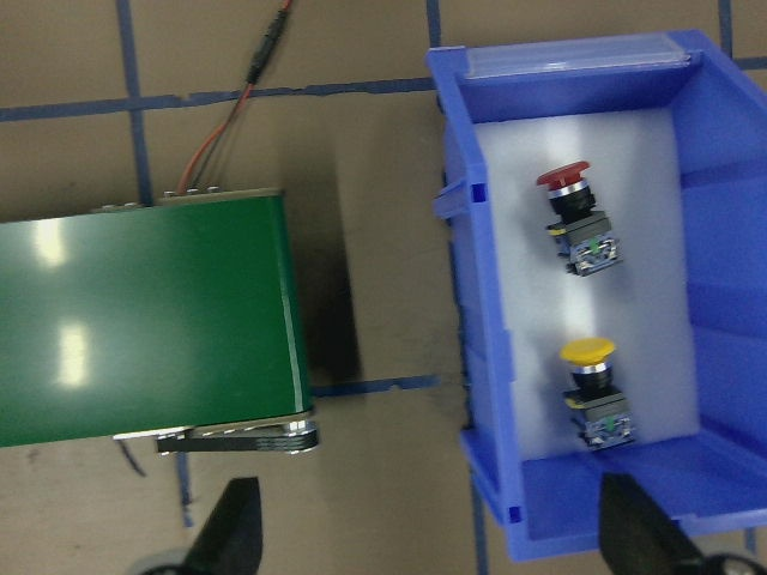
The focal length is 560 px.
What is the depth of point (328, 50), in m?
0.434
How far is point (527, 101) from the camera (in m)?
0.399
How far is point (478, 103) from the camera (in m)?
0.393
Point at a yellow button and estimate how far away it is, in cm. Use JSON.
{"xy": [592, 350], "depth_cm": 40.2}
